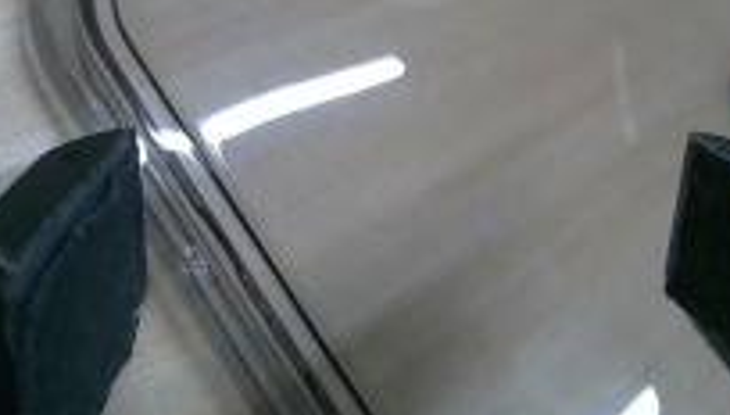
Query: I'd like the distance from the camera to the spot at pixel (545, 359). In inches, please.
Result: 5.2
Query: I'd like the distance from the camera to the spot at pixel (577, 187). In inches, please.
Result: 6.0
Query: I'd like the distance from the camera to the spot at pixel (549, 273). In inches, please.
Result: 5.5
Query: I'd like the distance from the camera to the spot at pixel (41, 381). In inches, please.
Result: 2.6
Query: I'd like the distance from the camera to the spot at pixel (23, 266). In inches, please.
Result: 2.5
